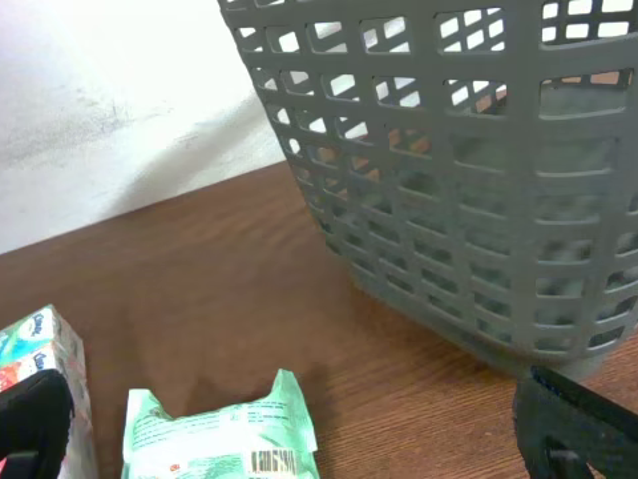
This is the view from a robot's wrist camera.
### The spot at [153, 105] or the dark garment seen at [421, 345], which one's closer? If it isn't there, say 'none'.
none

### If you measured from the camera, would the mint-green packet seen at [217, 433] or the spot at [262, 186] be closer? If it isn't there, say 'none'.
The mint-green packet seen at [217, 433].

